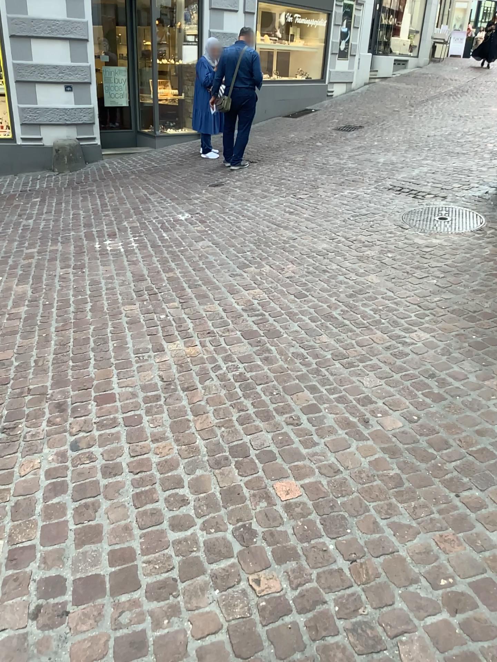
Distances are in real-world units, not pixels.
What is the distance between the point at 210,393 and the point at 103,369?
24.5 inches

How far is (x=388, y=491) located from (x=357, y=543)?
28cm

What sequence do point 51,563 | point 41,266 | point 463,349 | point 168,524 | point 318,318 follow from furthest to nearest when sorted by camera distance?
point 41,266
point 318,318
point 463,349
point 168,524
point 51,563

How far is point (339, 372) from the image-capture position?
2758 mm

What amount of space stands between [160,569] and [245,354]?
1.38m

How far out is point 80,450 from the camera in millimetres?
2277

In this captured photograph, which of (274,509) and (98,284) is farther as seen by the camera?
(98,284)

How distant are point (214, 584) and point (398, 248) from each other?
3.30 meters

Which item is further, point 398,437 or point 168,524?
point 398,437

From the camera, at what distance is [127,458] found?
7.28ft

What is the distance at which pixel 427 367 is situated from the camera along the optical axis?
2.78 m

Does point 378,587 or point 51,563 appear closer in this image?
point 378,587

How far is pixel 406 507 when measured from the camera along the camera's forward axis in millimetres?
1923

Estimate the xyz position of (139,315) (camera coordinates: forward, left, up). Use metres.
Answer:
(3.45, 0.67, 0.05)

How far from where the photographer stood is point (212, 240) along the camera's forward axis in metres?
4.73

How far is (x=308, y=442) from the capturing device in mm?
2264

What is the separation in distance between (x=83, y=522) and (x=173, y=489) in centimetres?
34

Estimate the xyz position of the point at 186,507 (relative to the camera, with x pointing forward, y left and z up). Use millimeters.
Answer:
(1970, 218, -655)

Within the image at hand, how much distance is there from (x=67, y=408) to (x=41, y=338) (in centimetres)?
85

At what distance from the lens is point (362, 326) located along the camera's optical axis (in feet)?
10.5

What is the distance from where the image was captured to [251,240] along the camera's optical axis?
4.67m

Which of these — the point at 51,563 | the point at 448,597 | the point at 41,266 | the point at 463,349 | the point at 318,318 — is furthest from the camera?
the point at 41,266

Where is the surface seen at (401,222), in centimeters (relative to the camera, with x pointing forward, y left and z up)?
(491, -137, 90)
